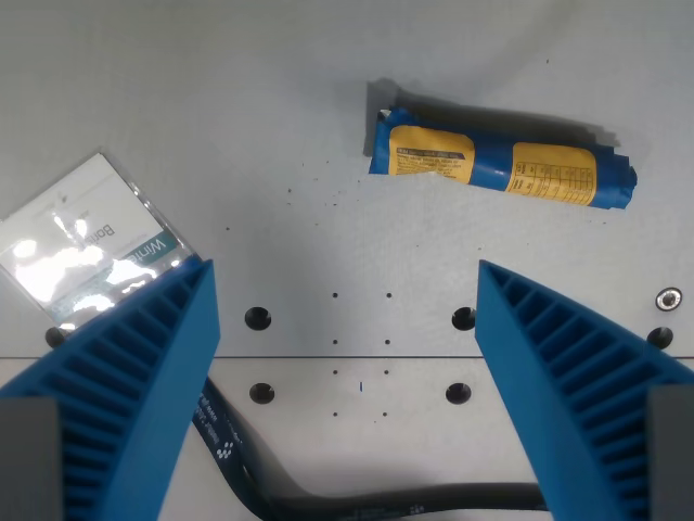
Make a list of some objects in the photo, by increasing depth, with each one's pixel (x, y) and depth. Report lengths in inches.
blue and yellow roll: [589, 175], 14.9 in
clear plastic packet: [90, 240], 16.7 in
small metal ring: [669, 299], 17.7 in
black strap: [217, 422], 18.6 in

